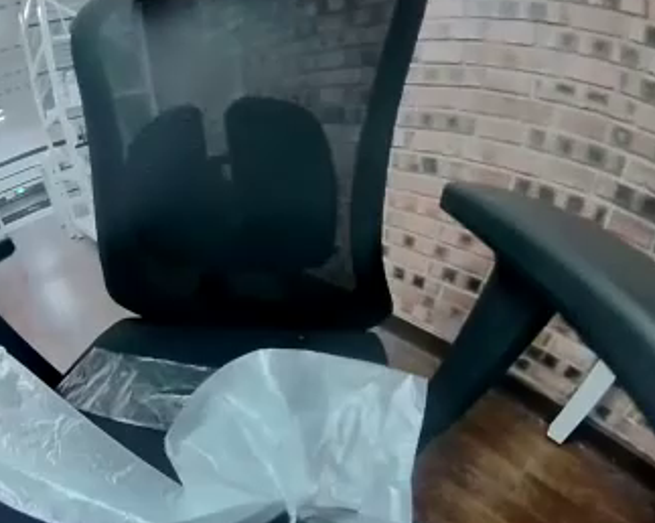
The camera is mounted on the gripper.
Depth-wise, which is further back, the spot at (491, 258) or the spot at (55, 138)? the spot at (55, 138)
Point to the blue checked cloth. There isn't a blue checked cloth in this view.
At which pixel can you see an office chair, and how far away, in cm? (248, 183), 40.7 cm
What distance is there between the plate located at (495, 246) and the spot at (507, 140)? I can't spot any plate.
